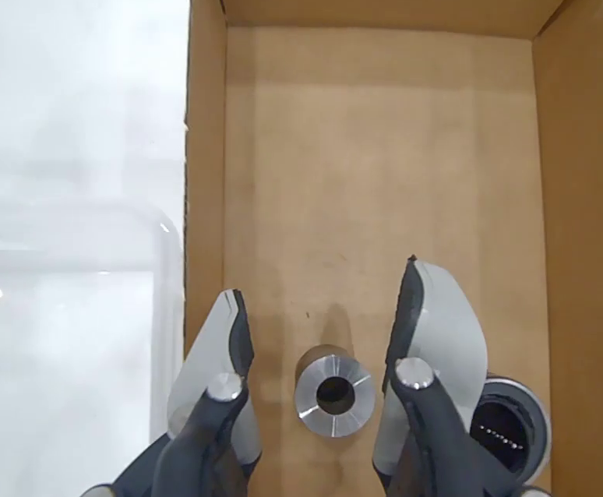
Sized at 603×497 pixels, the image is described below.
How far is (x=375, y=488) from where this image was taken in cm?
20.2

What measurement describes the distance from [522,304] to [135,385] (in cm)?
24.0

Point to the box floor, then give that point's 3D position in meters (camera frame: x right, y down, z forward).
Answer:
(379,129), at (0.047, -0.074, 0.238)

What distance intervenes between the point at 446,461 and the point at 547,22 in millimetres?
280

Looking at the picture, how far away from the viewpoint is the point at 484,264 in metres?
0.22

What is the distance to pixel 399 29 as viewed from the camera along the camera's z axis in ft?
0.81

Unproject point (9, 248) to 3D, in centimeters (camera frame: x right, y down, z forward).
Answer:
(-17.6, 0.0, 23.3)

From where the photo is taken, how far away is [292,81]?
244 millimetres

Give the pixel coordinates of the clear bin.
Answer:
(5, 402)

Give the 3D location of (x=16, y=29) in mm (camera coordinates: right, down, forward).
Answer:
(-186, -142, 259)

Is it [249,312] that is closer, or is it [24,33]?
[249,312]

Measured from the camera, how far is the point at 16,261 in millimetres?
231

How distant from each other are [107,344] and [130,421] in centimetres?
4.7

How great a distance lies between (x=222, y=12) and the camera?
0.787 ft

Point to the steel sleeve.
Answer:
(332, 396)

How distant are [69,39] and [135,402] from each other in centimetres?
23.3

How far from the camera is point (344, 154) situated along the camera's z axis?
23.6 centimetres

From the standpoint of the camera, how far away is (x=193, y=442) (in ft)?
0.24

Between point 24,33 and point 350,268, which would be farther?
point 24,33

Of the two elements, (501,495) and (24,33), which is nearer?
(501,495)
